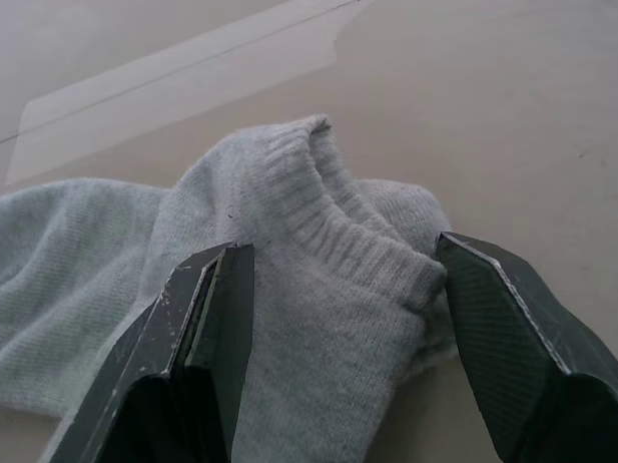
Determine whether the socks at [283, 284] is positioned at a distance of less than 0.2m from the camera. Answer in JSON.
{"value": true}
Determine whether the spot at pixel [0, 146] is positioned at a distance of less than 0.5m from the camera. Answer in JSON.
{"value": true}
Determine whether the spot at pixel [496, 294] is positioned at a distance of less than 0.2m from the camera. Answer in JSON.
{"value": true}
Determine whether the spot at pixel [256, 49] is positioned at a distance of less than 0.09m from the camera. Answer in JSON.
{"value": false}
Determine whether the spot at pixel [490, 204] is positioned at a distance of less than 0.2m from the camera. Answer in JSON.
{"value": true}
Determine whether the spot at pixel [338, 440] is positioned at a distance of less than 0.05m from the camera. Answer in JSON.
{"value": false}
